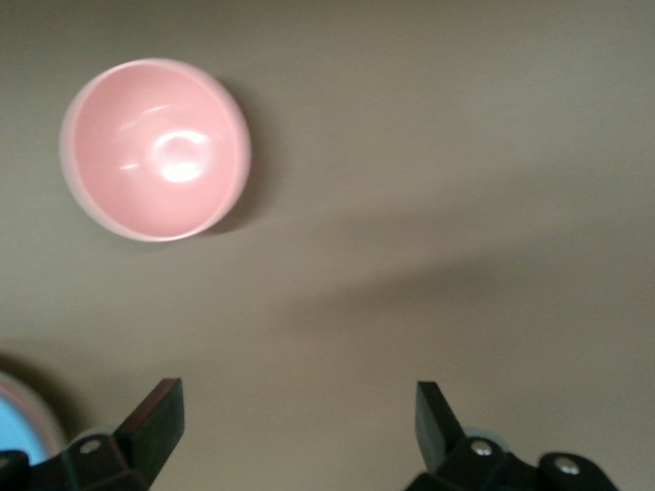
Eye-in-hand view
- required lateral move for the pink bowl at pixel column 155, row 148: left
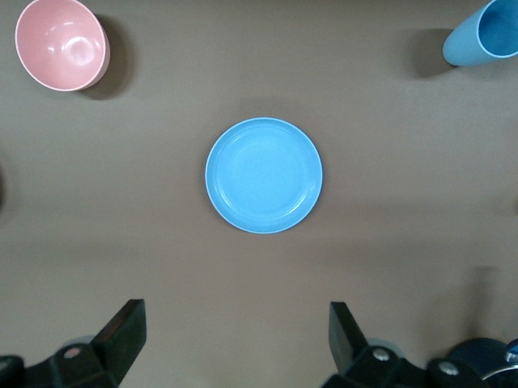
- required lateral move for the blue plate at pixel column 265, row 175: right
